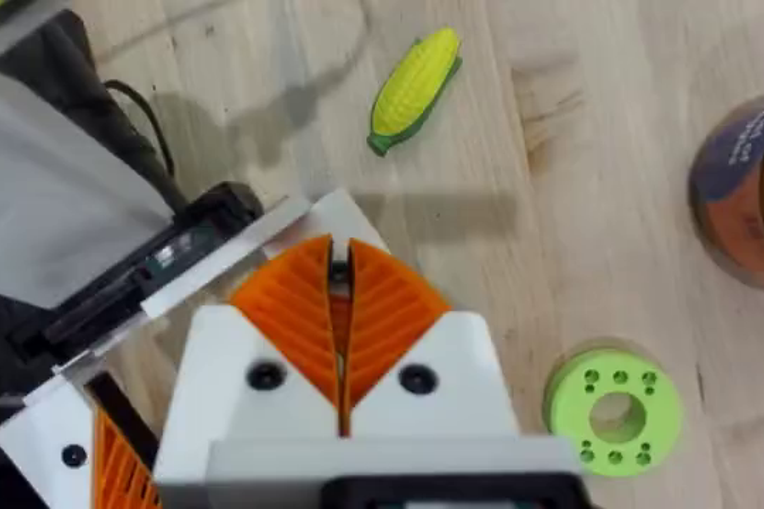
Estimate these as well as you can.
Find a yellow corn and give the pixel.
(x=415, y=85)
